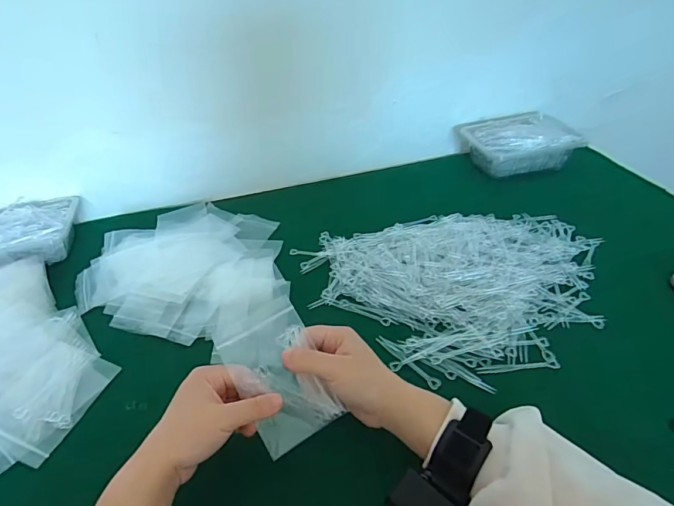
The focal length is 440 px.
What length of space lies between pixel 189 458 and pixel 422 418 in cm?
18.8

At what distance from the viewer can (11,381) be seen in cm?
45.0

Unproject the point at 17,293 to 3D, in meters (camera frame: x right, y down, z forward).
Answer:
(-0.387, 0.049, 0.517)

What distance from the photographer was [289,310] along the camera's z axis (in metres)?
0.410

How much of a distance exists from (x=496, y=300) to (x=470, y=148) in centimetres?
35.9

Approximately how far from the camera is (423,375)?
46.7cm

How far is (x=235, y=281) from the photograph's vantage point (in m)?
0.568

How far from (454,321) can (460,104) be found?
47.7 cm

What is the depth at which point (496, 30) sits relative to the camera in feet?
2.682

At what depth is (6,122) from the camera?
737 mm

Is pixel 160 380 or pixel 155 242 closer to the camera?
pixel 160 380

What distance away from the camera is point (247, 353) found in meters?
0.389

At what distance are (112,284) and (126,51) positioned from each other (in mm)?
415

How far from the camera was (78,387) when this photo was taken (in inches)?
18.18

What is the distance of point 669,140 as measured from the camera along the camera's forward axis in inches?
38.51

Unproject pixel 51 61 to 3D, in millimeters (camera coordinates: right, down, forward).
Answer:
(-482, -323, 726)

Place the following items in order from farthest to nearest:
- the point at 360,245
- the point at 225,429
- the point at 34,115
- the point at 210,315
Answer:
the point at 34,115 > the point at 360,245 > the point at 210,315 > the point at 225,429

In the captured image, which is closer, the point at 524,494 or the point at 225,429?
the point at 524,494

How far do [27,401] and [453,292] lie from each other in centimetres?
48.2

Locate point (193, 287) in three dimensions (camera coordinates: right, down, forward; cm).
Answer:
(-18.7, 4.6, 56.6)

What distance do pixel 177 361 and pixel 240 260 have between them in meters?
0.158

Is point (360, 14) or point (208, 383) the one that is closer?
point (208, 383)

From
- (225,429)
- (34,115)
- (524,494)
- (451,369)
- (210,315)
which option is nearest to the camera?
(524,494)
